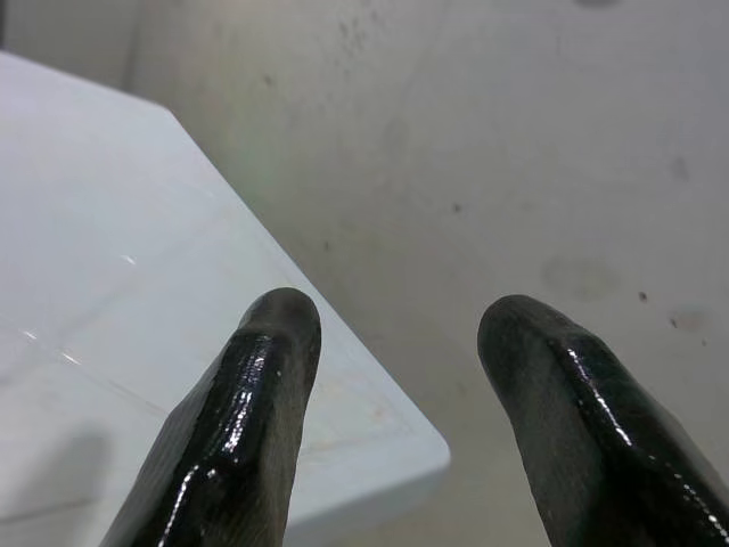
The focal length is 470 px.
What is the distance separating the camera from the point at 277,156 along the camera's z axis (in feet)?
2.914

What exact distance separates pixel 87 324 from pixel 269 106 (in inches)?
29.85

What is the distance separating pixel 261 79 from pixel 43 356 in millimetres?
844

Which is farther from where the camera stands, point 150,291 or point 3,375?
point 150,291

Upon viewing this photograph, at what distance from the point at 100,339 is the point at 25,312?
38 mm

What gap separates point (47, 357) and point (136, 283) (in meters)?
0.087

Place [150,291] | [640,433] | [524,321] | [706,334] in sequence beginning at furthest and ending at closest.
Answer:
[706,334] > [150,291] > [524,321] > [640,433]

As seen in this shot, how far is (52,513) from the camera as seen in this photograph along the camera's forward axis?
0.158 m

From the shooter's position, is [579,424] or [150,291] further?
[150,291]

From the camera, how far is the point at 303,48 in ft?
2.812

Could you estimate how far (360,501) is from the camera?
0.915 feet

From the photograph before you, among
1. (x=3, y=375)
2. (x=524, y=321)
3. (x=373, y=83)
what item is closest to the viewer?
(x=524, y=321)

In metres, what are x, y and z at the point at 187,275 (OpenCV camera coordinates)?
(-0.132, 0.002, 0.332)

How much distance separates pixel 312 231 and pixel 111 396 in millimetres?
632

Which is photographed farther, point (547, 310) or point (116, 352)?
point (116, 352)

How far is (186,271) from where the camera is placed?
33.6 cm

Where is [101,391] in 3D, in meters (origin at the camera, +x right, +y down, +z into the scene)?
(-0.122, 0.054, 0.210)

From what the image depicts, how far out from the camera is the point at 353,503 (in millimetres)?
274

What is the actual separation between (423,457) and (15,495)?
0.242m

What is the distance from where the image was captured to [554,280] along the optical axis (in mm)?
496

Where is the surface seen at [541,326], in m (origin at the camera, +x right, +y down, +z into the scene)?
(0.030, 0.009, 0.082)

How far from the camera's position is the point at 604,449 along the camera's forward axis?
6.1 centimetres

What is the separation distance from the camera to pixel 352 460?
0.296 meters
